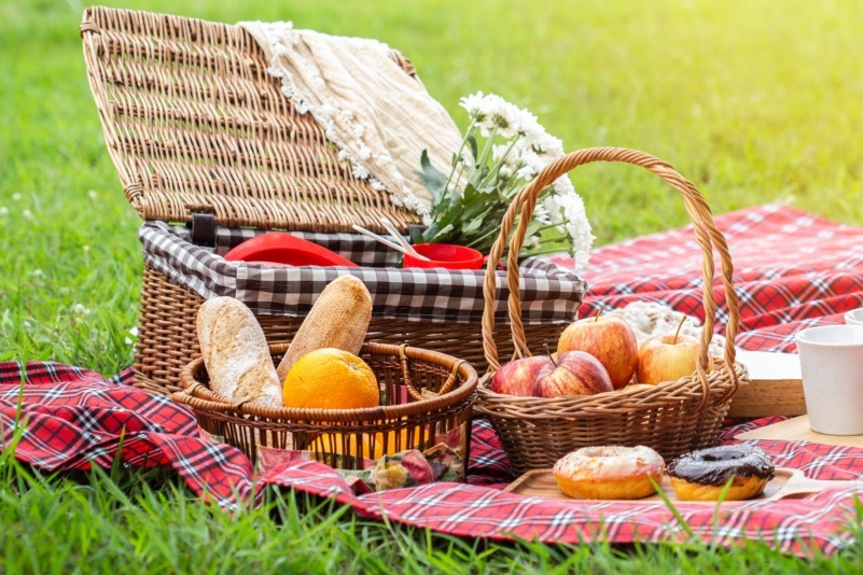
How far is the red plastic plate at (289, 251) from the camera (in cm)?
303.1
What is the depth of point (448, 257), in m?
3.14
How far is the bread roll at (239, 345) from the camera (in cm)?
253.3
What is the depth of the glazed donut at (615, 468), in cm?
236.9
